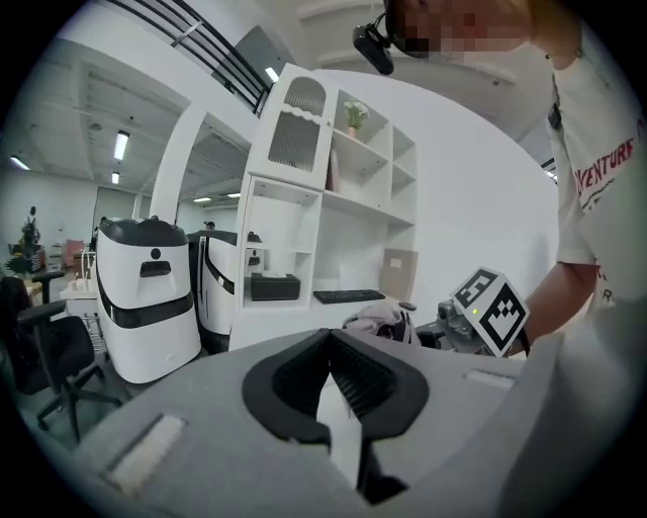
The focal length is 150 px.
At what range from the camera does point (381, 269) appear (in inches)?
43.38

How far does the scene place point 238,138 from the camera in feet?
5.159

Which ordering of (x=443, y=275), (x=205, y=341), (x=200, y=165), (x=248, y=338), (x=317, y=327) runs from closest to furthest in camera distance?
(x=248, y=338)
(x=317, y=327)
(x=443, y=275)
(x=205, y=341)
(x=200, y=165)

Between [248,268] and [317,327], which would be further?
[248,268]

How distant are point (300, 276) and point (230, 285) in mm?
710

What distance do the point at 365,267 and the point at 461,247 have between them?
24.11 inches

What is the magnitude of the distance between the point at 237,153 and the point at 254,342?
3.004 meters

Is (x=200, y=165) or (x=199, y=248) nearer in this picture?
(x=199, y=248)

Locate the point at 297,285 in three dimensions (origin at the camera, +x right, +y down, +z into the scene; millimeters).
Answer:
(-125, 138, 678)

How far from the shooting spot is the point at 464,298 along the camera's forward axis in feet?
0.500

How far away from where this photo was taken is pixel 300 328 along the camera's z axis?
1.557ft

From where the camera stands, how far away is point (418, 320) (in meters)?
0.632

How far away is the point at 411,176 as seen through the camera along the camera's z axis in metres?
0.865

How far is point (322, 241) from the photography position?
1.024 metres

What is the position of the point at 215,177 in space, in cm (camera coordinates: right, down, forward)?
(-290.9, -207.2, 329.1)

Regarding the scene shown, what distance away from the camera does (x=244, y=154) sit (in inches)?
80.62

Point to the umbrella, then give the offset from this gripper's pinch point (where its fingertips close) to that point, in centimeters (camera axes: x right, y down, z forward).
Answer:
(379, 319), offset (5.6, 2.2, 5.6)

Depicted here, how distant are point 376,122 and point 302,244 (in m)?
0.910
